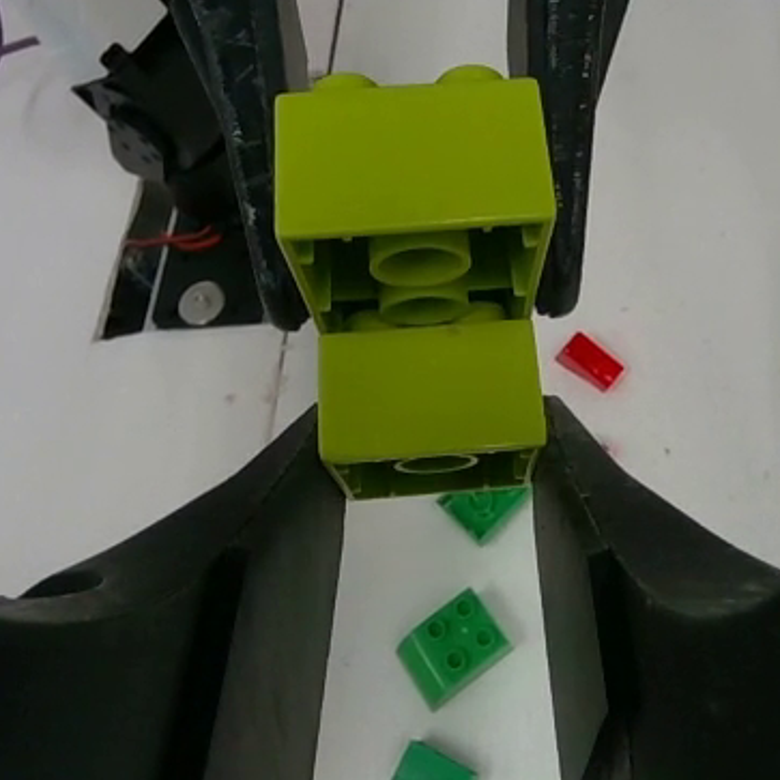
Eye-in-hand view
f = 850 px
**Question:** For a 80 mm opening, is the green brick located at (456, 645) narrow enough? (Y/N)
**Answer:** Y

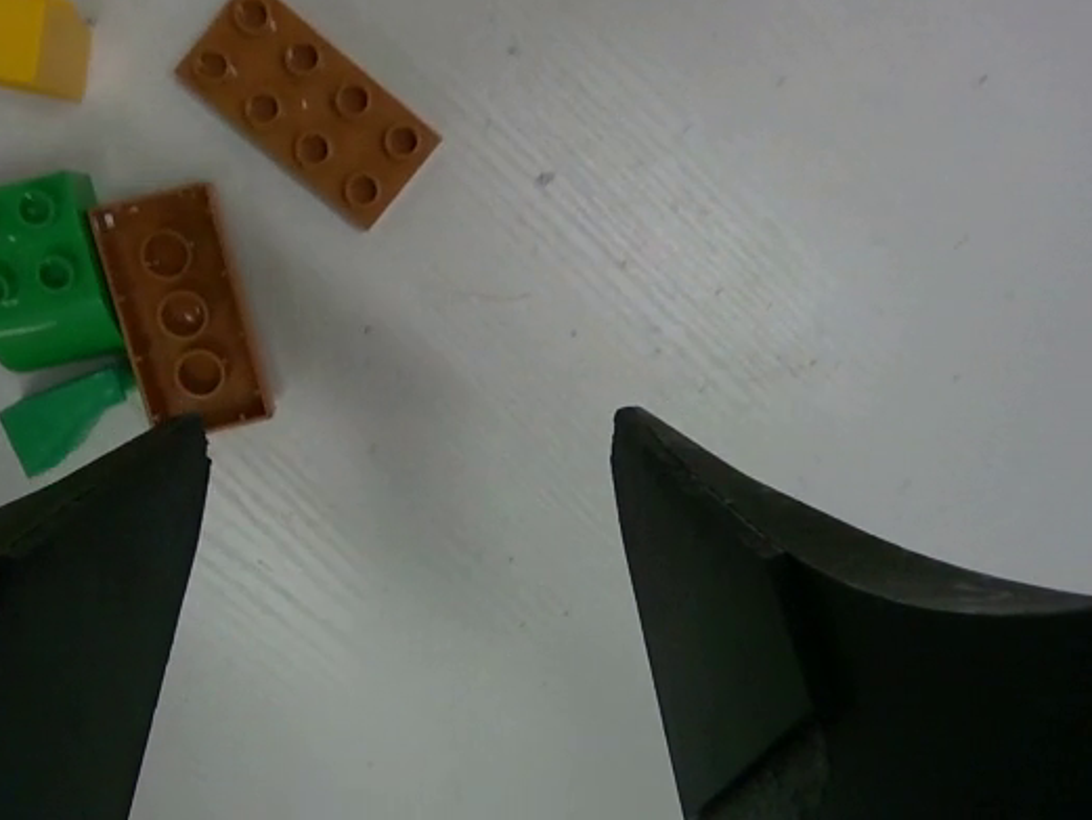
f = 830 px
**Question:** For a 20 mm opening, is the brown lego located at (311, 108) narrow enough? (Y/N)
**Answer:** N

